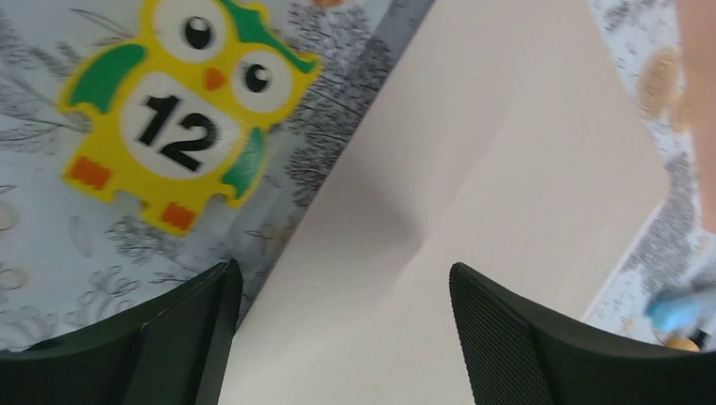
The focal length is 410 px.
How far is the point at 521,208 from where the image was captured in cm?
21.4

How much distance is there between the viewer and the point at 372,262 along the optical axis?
17.9cm

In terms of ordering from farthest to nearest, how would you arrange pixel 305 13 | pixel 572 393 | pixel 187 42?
pixel 305 13 → pixel 187 42 → pixel 572 393

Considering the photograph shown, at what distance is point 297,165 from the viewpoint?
151mm

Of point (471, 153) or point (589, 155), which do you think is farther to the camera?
point (589, 155)

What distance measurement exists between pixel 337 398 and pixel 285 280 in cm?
7.6

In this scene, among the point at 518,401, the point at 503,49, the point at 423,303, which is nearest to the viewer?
the point at 518,401

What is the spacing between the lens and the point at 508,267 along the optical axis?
0.223 meters

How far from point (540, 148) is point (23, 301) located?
0.733 ft

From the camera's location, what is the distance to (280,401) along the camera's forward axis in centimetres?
18.1

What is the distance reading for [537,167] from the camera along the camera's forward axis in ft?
0.689

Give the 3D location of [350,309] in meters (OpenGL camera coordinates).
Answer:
(-0.004, -0.048, -0.181)

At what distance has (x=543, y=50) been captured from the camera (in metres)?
0.189

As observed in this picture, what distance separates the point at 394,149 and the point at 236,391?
0.400ft

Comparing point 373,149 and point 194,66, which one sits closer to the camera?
point 194,66

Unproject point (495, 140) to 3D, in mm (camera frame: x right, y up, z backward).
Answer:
(65, 29, -192)

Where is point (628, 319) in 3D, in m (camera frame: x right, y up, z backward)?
(0.212, -0.092, -0.316)

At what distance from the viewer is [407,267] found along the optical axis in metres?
0.189

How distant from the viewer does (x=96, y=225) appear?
0.126m

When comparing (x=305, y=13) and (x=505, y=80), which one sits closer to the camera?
(x=305, y=13)

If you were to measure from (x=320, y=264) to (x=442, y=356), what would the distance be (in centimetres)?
10.1

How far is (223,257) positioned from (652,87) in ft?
0.828
